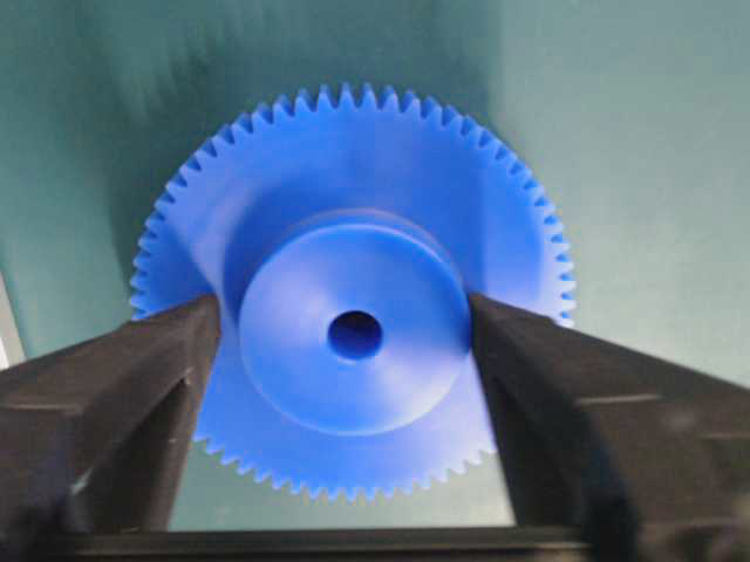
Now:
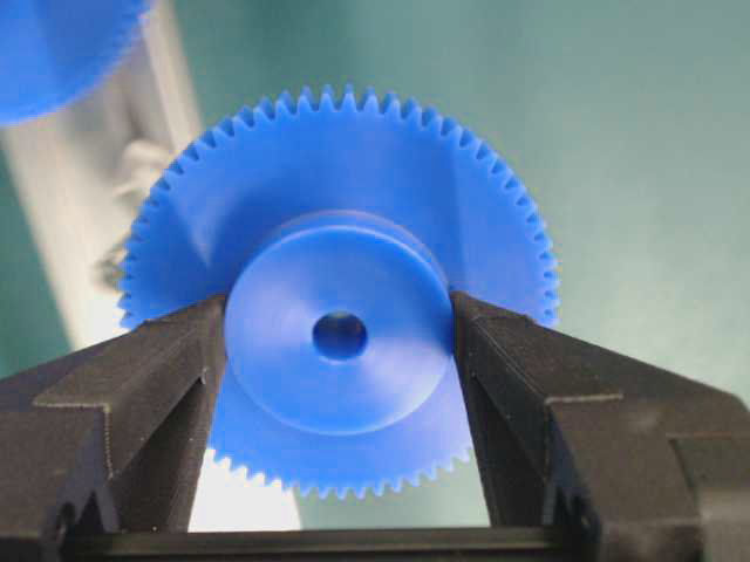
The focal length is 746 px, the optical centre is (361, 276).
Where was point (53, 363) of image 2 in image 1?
on the gripper
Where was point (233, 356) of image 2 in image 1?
moved
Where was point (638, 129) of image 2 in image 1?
[646, 135]
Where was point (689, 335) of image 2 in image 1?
hidden
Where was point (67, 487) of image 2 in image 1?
on the gripper
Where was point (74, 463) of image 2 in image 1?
on the gripper
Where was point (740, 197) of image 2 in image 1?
out of view
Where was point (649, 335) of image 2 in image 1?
hidden
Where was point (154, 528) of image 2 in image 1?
on the gripper
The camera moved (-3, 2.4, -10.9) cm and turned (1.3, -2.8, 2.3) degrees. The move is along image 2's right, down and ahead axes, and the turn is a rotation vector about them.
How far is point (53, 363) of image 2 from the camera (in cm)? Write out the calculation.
Same point in image 1: it moves with the camera, so can't triangulate
Estimated depth ≈ 11.2 cm
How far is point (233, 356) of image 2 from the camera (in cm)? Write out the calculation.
Same point in image 1: it moved, so can't triangulate
Estimated depth ≈ 15.4 cm
